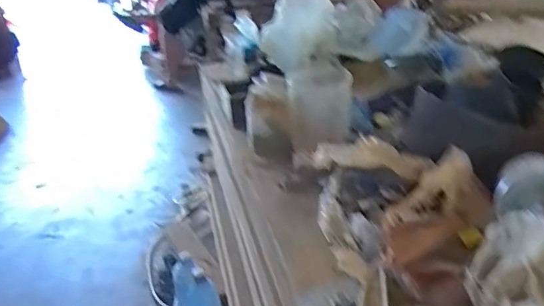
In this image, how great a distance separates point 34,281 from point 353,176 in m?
1.45

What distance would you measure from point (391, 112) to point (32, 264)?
1527 mm

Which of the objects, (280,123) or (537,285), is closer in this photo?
(537,285)

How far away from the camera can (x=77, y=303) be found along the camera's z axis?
66.39 inches

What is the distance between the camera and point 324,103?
3.240 feet

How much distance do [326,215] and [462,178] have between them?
203mm

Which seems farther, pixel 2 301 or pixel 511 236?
pixel 2 301

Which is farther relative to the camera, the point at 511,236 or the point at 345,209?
the point at 345,209

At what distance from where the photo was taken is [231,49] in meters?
1.47

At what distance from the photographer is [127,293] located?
5.483 ft

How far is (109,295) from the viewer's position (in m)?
1.69

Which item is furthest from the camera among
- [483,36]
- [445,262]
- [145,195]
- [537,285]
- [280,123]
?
[145,195]

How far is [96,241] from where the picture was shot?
6.499 feet

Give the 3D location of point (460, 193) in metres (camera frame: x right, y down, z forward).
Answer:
(0.268, 0.058, 0.729)

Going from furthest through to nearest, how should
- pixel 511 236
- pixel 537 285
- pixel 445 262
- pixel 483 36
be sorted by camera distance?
pixel 483 36 > pixel 445 262 > pixel 511 236 > pixel 537 285

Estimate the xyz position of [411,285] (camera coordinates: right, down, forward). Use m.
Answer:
(0.169, 0.159, 0.617)

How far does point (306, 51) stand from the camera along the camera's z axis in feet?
4.37

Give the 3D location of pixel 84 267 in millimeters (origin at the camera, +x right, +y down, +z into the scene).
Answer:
(-698, 428, 1871)

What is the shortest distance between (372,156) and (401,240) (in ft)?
0.54

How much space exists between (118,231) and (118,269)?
220 millimetres

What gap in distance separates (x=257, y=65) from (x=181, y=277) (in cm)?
61.2

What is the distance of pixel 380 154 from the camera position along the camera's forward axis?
2.618 feet

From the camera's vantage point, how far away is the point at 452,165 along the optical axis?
0.73 meters
